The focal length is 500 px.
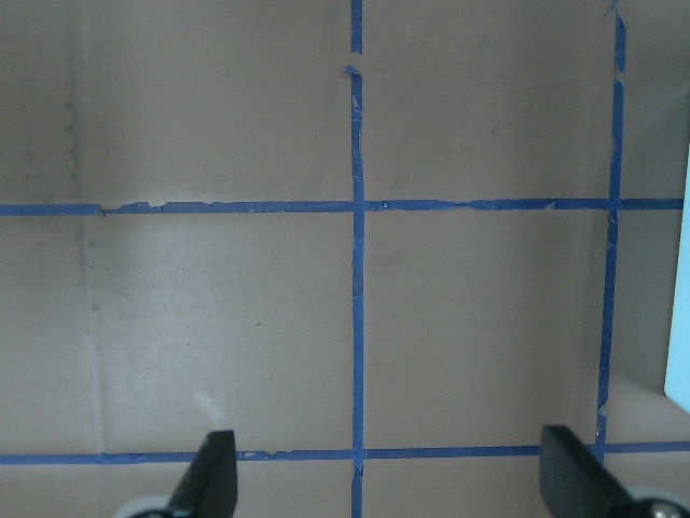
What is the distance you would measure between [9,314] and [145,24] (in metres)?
0.29

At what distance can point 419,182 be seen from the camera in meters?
0.46

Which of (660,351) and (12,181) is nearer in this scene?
(12,181)

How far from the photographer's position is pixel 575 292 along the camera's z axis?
1.550ft

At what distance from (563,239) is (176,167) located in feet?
1.19

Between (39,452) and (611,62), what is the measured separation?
0.65 m

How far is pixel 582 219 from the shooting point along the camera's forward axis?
464 mm

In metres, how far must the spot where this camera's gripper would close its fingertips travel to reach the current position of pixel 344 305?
0.31

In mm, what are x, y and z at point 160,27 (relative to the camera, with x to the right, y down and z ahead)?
(-167, -199, 435)

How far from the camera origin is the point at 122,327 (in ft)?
1.53

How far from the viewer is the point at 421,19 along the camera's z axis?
439mm

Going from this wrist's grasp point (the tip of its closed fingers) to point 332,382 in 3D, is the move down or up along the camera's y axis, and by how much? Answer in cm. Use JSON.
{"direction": "down", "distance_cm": 6.2}

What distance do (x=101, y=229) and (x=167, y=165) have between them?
85mm

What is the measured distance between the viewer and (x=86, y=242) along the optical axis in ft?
1.50

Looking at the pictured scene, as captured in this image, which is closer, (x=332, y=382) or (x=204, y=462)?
(x=204, y=462)

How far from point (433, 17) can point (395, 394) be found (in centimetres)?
34.7

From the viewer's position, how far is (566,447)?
129 mm

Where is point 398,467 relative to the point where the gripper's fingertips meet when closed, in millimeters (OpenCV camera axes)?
(35, 149, 331)

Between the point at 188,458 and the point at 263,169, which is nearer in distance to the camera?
the point at 263,169

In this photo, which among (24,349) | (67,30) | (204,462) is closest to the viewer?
(204,462)

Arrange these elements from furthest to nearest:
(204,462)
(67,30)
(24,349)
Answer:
(24,349)
(67,30)
(204,462)

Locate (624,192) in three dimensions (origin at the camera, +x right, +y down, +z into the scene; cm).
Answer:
(25.4, -5.8, 46.2)

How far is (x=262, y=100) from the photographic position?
0.44 meters

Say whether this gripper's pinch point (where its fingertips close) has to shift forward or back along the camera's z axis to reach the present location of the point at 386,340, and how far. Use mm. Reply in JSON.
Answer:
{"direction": "forward", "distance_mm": 314}

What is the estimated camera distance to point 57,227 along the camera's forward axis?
0.45 m

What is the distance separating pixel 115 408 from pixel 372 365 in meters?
0.25

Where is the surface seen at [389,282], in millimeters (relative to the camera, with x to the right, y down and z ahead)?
(36, 25, 467)
